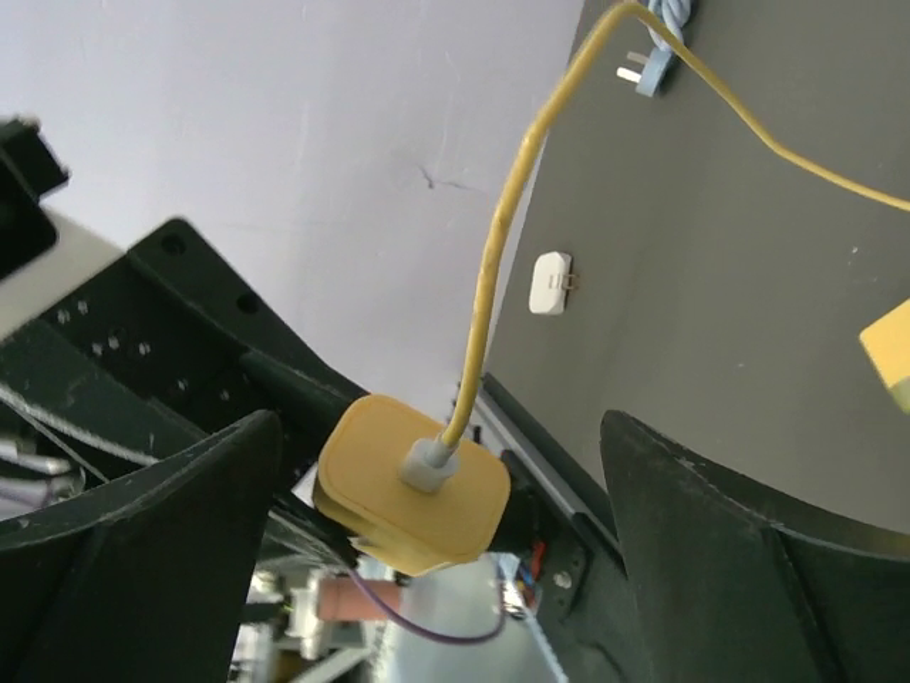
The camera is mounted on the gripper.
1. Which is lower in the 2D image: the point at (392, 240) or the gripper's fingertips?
the gripper's fingertips
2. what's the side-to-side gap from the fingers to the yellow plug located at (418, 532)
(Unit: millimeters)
4 to the left
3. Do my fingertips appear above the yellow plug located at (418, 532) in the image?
yes
